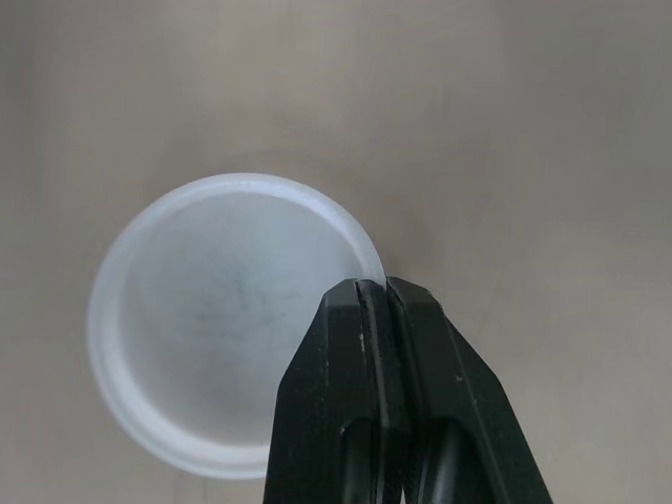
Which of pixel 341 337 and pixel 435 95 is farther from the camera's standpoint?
pixel 435 95

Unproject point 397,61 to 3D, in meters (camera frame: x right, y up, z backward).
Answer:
(0.016, 0.050, -0.106)

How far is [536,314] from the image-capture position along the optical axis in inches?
4.00

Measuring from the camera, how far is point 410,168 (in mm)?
104

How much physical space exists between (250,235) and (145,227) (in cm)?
2.6

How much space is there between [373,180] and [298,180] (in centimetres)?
1.9

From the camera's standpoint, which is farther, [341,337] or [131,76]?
[131,76]

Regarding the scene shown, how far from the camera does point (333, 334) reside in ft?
0.226

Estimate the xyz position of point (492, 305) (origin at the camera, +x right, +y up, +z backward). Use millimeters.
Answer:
(38, -13, -101)

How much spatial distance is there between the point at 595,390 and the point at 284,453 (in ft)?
0.275

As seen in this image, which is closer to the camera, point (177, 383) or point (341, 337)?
point (341, 337)

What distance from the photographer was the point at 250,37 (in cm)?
10.8

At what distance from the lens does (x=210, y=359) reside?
0.106m

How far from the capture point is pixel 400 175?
0.341ft

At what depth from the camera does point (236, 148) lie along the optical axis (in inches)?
4.12

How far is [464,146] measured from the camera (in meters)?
0.105

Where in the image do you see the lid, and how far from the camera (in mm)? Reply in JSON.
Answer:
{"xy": [200, 326], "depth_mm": 106}

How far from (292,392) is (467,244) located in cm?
6.2
